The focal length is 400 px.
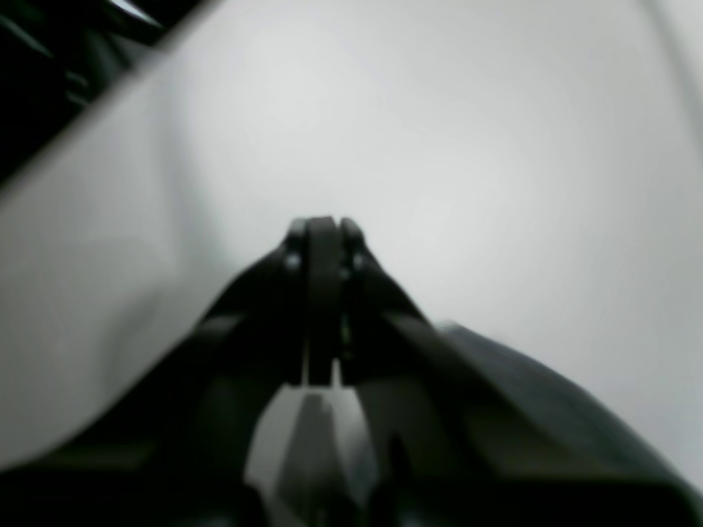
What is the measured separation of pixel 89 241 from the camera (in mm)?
186

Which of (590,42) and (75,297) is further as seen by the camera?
(590,42)

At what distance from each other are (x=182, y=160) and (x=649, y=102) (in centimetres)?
27.5

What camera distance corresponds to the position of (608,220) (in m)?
0.23

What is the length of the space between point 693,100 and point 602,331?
16.0cm

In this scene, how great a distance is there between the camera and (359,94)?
0.23 meters

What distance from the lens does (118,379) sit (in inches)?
6.88

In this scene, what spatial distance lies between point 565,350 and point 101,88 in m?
0.28

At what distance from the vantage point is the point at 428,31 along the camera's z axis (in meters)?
0.24

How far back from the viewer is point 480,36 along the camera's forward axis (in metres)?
0.25

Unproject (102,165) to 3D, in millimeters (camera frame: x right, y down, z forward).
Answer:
(-129, -51, 195)

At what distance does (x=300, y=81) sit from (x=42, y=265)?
6.49 inches

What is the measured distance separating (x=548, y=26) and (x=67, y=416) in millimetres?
340

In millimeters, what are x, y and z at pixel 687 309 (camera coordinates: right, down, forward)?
(181, 25, 230)

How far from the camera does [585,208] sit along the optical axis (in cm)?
23.3

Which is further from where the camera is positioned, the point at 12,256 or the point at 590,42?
the point at 590,42

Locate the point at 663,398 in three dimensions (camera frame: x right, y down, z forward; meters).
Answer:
(0.160, 0.070, 0.218)

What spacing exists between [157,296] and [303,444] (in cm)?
9.9

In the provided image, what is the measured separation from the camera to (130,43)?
0.21m

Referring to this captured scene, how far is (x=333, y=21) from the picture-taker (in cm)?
23.4
